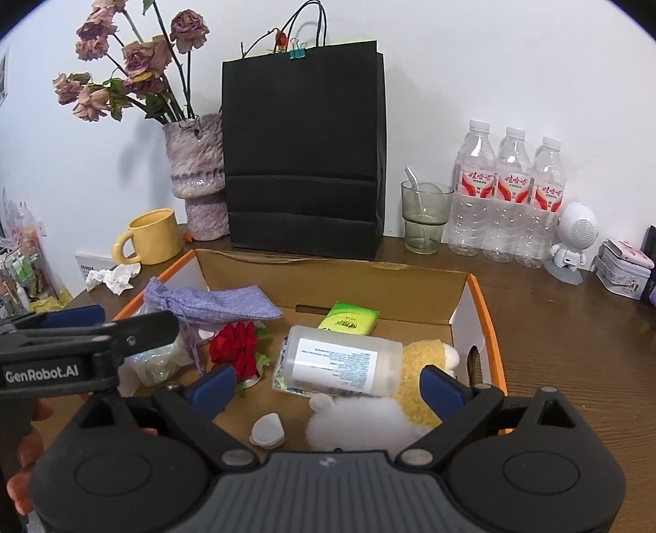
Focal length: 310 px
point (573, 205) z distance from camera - 374mm.
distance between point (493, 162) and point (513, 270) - 181mm.
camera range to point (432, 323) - 334mm.
